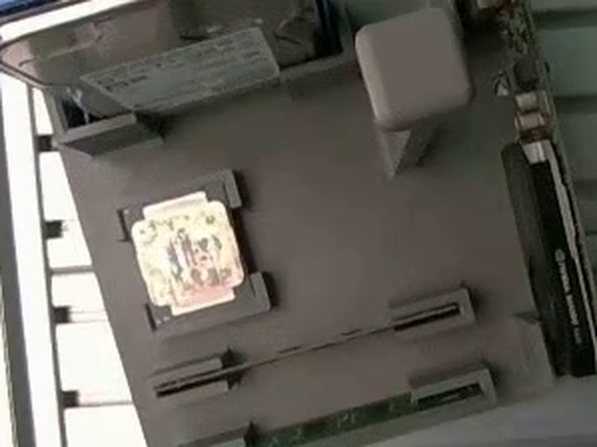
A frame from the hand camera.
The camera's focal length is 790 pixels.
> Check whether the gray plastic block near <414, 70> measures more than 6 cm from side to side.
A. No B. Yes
A
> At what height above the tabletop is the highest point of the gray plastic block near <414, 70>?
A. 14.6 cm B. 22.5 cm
A
